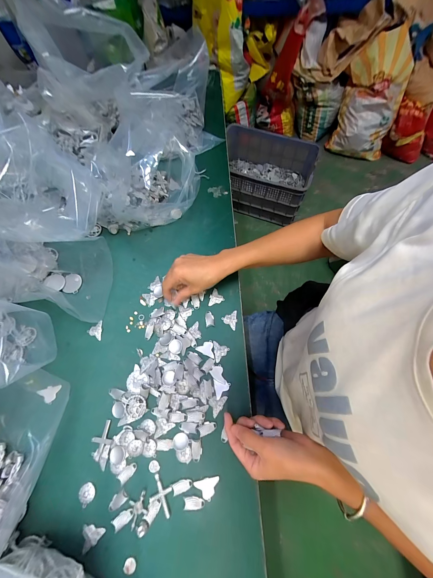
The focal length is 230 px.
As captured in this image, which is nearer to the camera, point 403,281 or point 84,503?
point 403,281

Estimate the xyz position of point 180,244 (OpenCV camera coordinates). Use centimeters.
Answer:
(-7.6, -9.5, 48.8)

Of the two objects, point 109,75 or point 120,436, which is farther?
point 109,75

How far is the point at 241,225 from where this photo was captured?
4.798 ft

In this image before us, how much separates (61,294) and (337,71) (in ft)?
5.997

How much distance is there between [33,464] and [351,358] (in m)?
0.462

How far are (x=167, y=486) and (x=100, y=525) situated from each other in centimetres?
10.3

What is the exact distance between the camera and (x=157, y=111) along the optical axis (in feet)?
1.634

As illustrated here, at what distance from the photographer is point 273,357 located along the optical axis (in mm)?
493

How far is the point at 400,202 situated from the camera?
0.742 feet

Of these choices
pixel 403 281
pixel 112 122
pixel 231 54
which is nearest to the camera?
pixel 403 281

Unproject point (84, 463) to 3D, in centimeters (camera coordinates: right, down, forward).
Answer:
(-20.2, 26.7, 35.1)

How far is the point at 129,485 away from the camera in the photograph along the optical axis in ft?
1.101

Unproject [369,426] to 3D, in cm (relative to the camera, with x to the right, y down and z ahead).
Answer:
(12.9, 11.5, 19.3)

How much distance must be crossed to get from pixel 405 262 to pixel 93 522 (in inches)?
19.73

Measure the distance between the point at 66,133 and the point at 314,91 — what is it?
1.541 meters

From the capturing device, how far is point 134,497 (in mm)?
329

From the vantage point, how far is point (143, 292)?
0.445m

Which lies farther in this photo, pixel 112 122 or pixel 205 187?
pixel 112 122

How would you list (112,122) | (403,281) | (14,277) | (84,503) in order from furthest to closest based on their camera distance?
(112,122) > (14,277) > (84,503) > (403,281)

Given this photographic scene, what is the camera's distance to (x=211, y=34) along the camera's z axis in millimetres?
1247

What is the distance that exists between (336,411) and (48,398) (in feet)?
1.413

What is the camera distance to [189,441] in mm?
351
